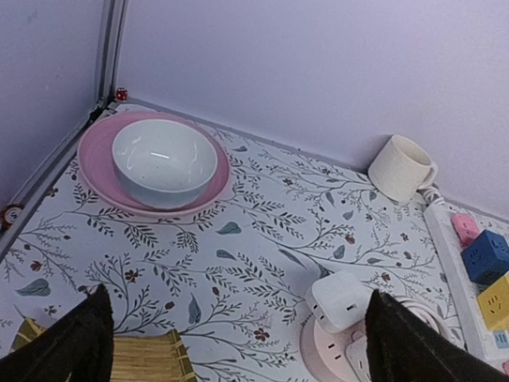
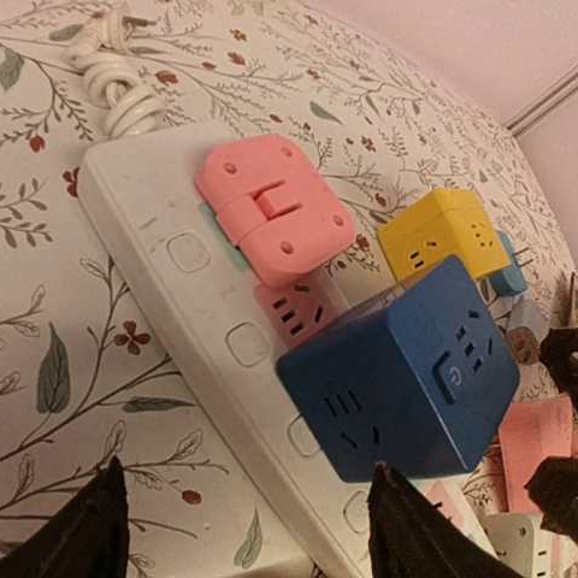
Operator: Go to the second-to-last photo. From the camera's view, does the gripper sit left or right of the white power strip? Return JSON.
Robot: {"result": "left"}
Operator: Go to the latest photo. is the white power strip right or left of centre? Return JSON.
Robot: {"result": "left"}
